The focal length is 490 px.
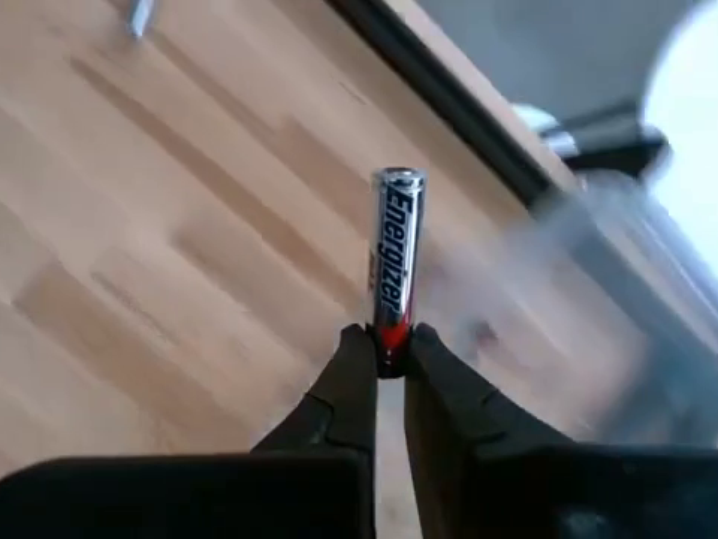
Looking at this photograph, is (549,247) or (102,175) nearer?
(102,175)

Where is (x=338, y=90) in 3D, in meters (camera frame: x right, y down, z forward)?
(-0.014, -0.119, 0.324)

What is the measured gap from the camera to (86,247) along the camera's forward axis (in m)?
0.298

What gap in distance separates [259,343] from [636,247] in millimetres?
287

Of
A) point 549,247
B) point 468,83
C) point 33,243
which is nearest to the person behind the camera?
point 33,243

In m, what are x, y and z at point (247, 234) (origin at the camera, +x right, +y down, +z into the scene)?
(-0.074, -0.023, 0.318)

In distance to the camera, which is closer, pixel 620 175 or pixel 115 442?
pixel 115 442

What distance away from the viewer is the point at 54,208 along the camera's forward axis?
29.2 cm

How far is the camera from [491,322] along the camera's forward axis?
0.361 metres

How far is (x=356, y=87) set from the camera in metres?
0.326

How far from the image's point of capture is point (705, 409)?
1.300 ft

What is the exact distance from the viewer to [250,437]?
0.329 m

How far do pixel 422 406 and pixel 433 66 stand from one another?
0.977 ft

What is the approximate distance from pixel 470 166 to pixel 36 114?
0.282 m

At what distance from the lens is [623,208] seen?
36.7 centimetres

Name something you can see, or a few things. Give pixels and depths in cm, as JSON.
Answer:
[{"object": "silvery battery", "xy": [395, 246], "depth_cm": 9.4}]

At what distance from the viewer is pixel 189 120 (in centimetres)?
30.5

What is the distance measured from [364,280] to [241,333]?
9.2 centimetres
